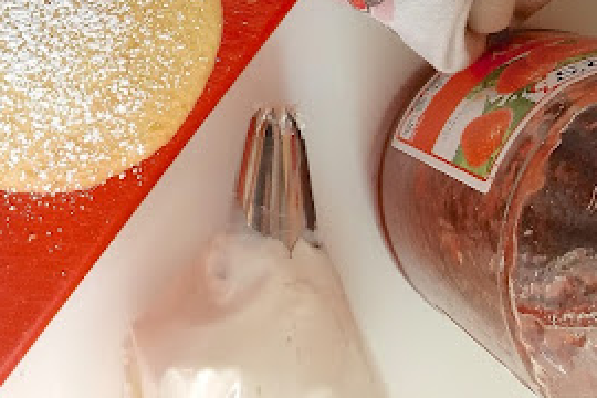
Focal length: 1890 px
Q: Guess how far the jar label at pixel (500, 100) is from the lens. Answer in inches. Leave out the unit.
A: 13.3
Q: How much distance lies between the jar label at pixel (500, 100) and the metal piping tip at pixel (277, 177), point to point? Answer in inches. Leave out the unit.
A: 2.2
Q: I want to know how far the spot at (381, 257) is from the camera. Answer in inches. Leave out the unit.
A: 15.3
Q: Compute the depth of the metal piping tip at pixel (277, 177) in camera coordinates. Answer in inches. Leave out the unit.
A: 14.8
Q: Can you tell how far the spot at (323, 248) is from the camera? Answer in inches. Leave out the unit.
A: 15.1
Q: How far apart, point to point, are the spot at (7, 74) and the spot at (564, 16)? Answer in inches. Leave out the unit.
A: 4.5
